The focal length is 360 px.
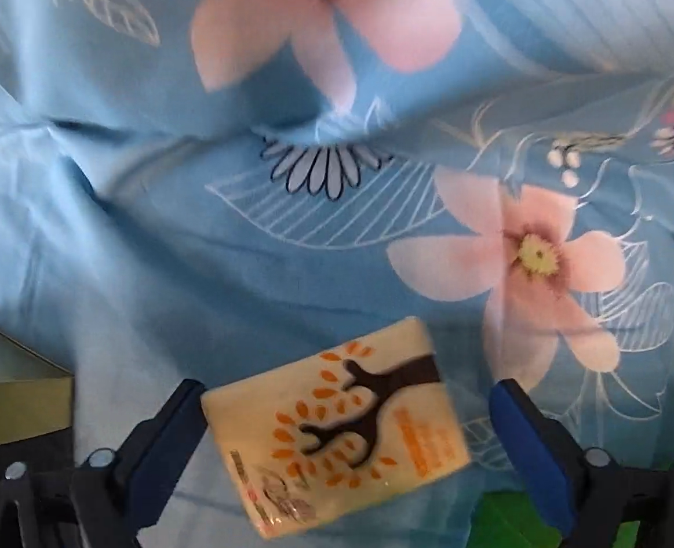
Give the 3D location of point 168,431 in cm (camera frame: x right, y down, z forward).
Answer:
(-4.4, 4.0, 7.8)

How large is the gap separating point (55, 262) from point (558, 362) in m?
0.217

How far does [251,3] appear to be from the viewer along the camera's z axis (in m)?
0.064

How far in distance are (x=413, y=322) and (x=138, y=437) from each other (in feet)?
0.272

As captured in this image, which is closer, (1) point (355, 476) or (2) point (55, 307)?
(1) point (355, 476)

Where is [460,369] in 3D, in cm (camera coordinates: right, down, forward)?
(4.3, 3.3, 11.5)

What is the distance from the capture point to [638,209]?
0.402ft

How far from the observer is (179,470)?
0.261 feet

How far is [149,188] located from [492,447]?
6.53 inches

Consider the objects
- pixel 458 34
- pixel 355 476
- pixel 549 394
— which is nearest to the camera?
pixel 458 34

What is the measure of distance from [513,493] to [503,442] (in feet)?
0.117

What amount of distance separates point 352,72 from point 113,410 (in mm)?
147

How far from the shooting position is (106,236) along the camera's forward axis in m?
0.126

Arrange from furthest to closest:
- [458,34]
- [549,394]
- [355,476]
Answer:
[549,394]
[355,476]
[458,34]

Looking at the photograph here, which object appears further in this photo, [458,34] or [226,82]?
[226,82]

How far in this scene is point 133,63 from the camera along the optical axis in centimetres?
7.9

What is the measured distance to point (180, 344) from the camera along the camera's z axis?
0.394ft

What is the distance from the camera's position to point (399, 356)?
0.098m

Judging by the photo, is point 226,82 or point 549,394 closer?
point 226,82

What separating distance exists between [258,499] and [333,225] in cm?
9.3

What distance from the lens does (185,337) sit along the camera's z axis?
4.75 inches

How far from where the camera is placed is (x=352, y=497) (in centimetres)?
8.6

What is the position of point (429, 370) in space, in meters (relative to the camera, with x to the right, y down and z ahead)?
(0.026, 0.028, 0.097)
